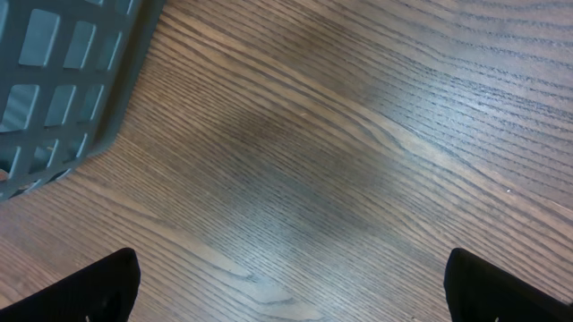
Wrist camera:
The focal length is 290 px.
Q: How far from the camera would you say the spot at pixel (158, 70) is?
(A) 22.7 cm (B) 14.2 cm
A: (A)
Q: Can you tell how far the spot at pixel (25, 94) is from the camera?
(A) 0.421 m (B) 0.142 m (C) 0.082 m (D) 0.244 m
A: (D)
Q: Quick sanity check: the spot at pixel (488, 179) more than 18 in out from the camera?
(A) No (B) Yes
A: (A)
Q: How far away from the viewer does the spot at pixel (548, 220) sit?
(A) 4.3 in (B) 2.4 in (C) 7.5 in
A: (C)
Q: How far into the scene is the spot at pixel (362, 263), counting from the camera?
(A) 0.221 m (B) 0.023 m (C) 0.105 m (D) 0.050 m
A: (A)
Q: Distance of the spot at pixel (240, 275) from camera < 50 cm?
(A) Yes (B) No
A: (A)
